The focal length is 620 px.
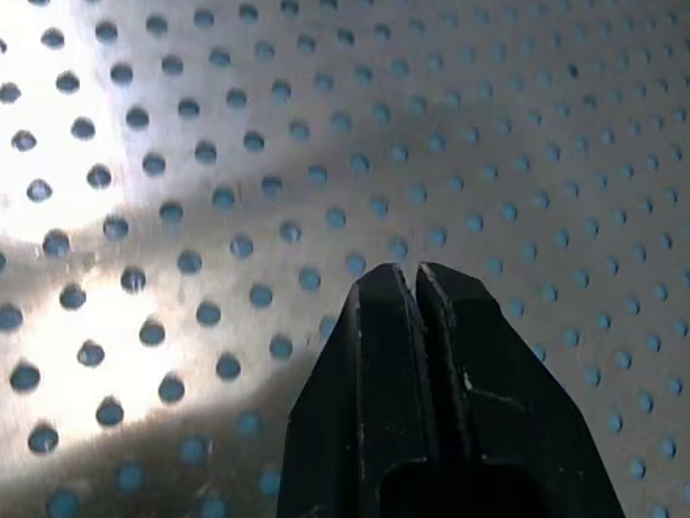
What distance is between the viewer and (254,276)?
0.578 feet

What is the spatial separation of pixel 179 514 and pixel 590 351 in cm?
13.6

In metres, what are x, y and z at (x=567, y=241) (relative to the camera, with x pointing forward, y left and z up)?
(0.215, -0.077, 0.006)

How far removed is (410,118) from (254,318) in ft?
0.288

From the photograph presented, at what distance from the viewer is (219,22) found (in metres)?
0.196

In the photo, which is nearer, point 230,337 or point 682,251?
point 230,337

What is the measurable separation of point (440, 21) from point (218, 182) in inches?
4.27

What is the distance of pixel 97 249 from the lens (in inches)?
6.46

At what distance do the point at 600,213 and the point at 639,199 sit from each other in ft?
0.070

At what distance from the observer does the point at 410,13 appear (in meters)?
0.222

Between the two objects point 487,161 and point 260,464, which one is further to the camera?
point 487,161

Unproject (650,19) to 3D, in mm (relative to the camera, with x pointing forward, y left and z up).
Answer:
(266, -135, 106)

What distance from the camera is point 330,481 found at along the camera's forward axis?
6.2 centimetres

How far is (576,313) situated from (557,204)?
3.9 centimetres

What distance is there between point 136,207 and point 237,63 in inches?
2.30

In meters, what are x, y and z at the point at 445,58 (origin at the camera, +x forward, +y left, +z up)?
(0.221, -0.036, 0.073)

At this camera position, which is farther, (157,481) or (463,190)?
(463,190)

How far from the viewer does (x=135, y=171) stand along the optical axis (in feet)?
0.568

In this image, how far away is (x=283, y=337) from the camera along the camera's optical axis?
17.3cm

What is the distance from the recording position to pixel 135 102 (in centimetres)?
17.9

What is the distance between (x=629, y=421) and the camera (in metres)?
0.202
